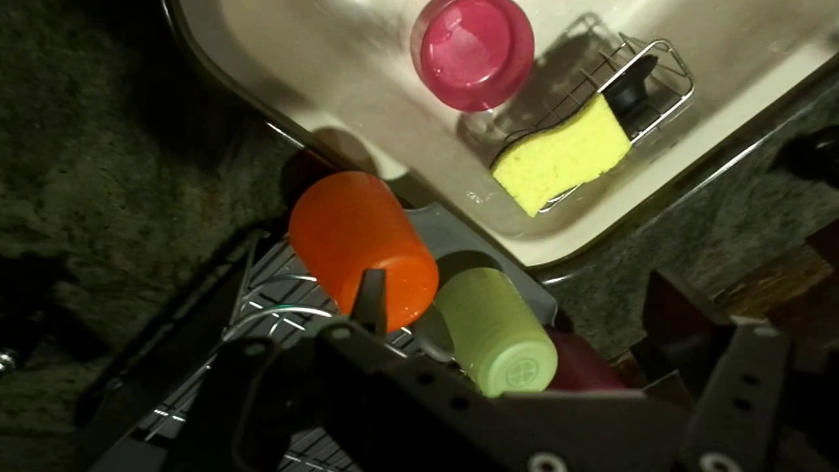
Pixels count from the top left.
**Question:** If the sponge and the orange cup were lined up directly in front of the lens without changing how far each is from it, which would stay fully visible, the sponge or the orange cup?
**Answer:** the orange cup

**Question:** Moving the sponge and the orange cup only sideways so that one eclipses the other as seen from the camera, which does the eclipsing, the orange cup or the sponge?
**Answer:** the orange cup

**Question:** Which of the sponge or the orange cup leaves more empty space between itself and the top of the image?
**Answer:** the orange cup

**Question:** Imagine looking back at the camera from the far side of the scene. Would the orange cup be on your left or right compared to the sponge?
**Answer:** right

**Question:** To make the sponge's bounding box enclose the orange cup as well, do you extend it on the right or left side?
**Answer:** left

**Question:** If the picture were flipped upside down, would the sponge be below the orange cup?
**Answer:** yes

